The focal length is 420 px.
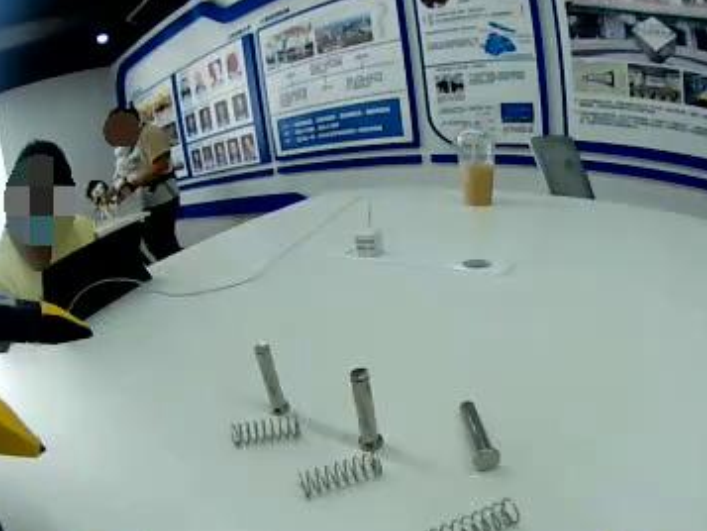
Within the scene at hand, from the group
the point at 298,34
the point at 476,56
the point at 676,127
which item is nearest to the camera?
the point at 676,127

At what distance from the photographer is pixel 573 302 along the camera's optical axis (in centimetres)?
41.9

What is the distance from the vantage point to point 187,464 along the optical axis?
26.1cm

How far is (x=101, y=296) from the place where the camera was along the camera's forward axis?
2.179 ft

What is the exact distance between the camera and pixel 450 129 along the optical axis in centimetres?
227.3

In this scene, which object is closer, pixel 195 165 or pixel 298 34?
pixel 298 34

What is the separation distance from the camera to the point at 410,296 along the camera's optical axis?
484 mm

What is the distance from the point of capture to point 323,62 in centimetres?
255.5

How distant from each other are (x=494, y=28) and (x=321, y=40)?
112.7 centimetres

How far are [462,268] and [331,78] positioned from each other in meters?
2.395

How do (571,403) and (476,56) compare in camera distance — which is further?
(476,56)

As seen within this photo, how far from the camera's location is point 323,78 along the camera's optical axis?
260.1 centimetres

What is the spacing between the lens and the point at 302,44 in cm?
258.5

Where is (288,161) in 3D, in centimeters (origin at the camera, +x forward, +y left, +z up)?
(304.2, 48.7, 79.0)

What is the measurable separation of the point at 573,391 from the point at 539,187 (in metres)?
2.071

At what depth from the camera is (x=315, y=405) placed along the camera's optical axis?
0.311 m

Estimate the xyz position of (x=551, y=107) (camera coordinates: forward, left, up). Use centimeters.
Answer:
(188.5, -98.5, 86.5)

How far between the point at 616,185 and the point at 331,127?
179.3cm

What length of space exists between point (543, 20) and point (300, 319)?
6.897 feet

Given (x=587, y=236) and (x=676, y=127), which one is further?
(x=676, y=127)

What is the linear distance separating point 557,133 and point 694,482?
2.114 m

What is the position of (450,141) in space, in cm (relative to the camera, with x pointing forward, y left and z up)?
(229.8, -54.0, 73.3)

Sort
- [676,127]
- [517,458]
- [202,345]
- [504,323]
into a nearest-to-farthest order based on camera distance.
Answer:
[517,458] < [504,323] < [202,345] < [676,127]
